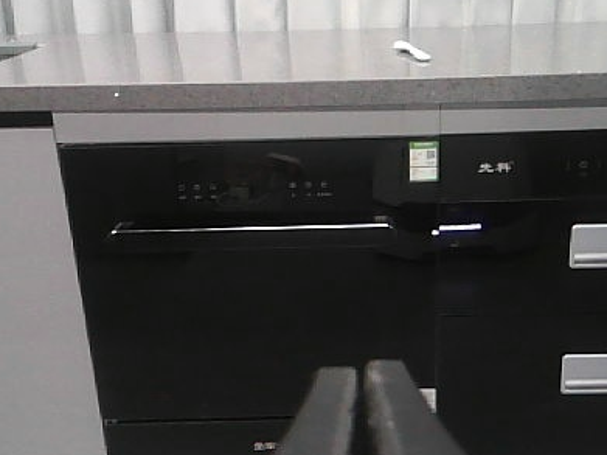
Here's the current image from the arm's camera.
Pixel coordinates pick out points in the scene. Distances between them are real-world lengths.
How far would I have to move to get from pixel (126, 385) to pixel (474, 106) in a straight line?
0.74 m
Find the distance between pixel (126, 385) and the camera.
1.34 m
Which has the larger depth value, pixel (474, 106) or pixel (277, 20)?
Pixel (277, 20)
Pixel (64, 381) farther than pixel (187, 109) by?
0.18 m
From this vantage point, how far off is pixel (224, 269)?
1.25 m
Distance from camera to pixel (319, 364): does it exceed 2 m? True or false?
False
Distance from pixel (319, 364) to pixel (187, 109)?
0.48 m
